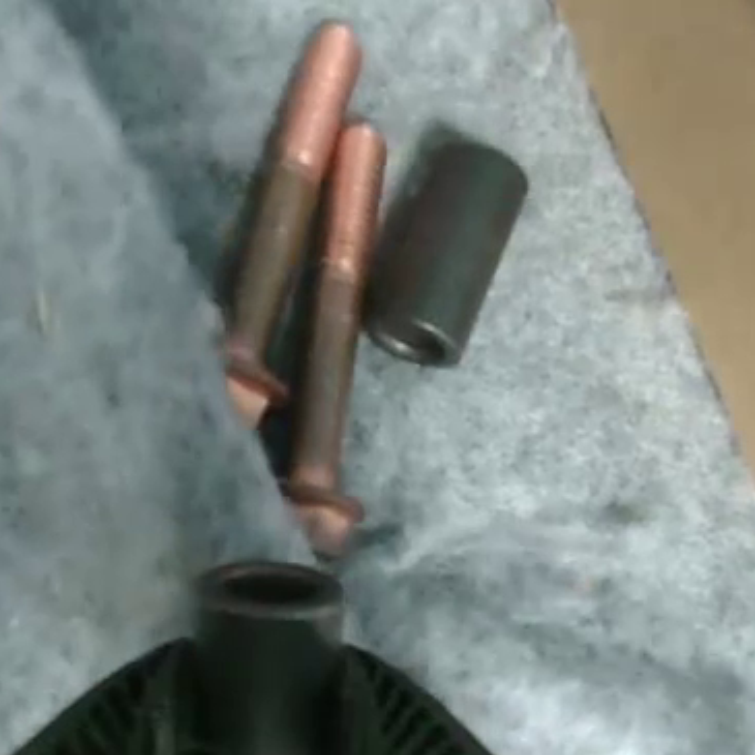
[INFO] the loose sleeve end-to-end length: 4 centimetres.
